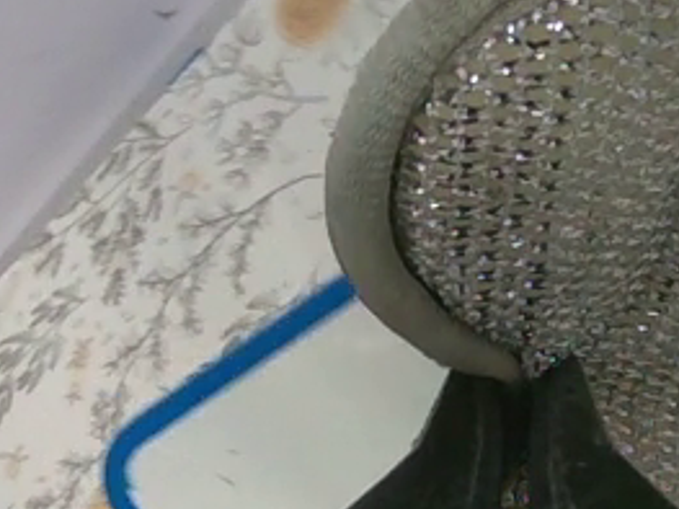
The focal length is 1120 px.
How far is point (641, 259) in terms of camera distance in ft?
0.374

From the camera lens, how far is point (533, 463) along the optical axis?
105mm

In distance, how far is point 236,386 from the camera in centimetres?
23.8

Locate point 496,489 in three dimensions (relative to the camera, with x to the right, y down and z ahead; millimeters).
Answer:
(15, 21, 101)

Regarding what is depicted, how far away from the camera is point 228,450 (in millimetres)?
246

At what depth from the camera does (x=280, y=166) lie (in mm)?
473

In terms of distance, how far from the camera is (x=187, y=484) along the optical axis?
253 mm

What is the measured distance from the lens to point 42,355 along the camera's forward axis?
547mm

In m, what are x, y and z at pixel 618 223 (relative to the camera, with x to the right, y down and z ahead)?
(0.028, -0.003, 0.109)

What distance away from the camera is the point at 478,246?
0.360ft

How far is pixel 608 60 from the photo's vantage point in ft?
0.318

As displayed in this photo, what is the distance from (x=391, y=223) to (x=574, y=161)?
19mm

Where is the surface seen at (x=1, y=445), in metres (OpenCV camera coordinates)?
(-0.154, 0.089, 0.553)
